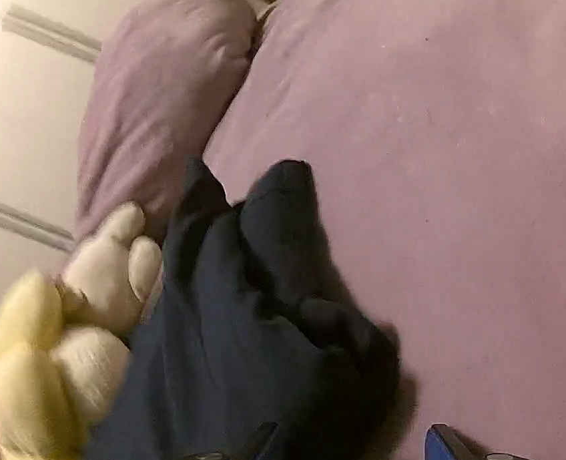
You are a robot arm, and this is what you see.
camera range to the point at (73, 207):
2.089 meters.
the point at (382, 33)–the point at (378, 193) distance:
0.152 meters.
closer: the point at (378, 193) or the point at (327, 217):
The point at (378, 193).
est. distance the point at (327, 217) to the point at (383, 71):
0.104 meters.
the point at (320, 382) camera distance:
0.147 meters.
